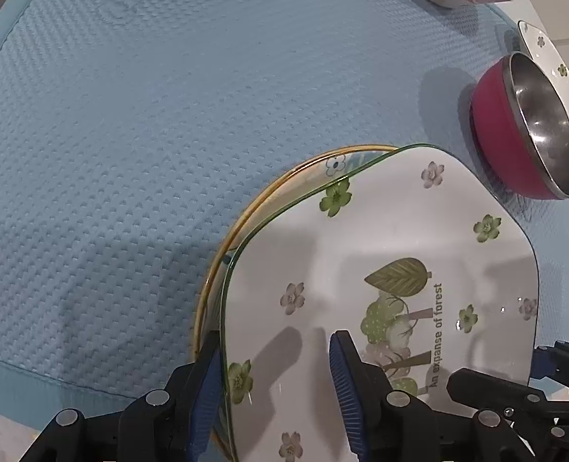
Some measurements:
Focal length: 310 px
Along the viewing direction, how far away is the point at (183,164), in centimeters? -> 14.5 cm.
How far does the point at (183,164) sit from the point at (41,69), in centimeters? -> 11.6 cm.
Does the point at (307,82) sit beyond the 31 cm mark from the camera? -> No.
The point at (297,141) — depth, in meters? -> 0.162 m.
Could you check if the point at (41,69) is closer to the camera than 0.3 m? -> Yes.
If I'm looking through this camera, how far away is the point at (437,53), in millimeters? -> 204 mm.
